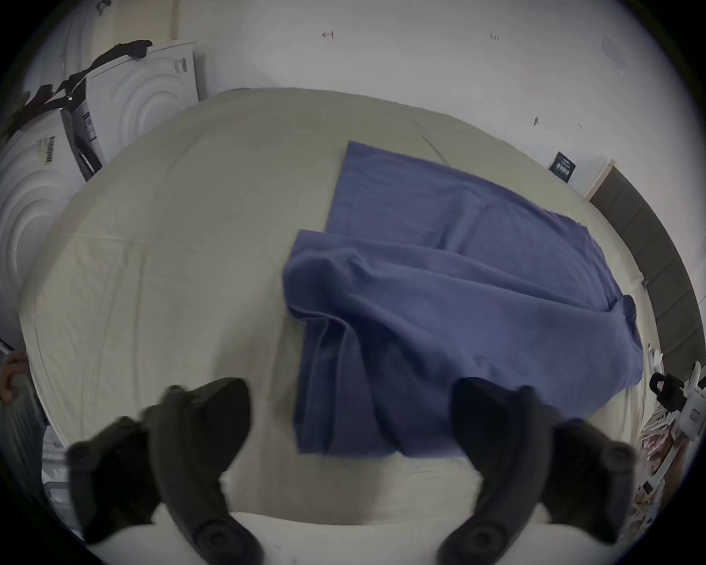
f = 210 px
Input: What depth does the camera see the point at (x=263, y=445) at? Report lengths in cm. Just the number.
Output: 9.4
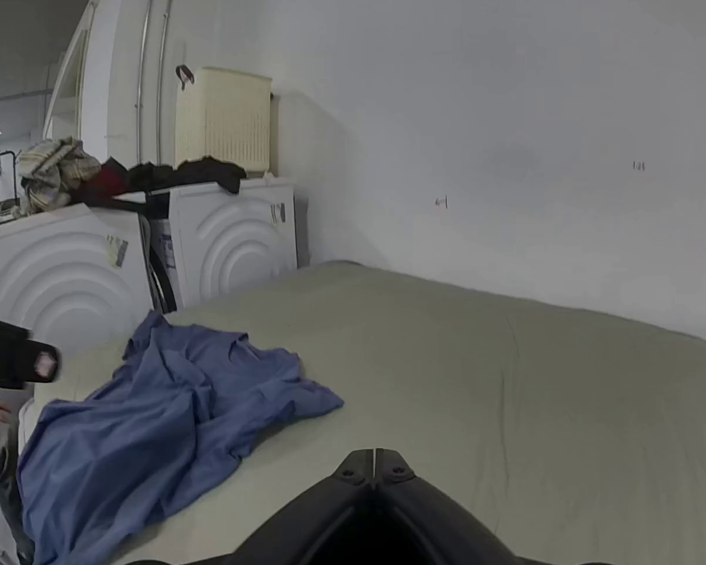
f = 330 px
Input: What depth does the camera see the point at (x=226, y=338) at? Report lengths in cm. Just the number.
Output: 68.0
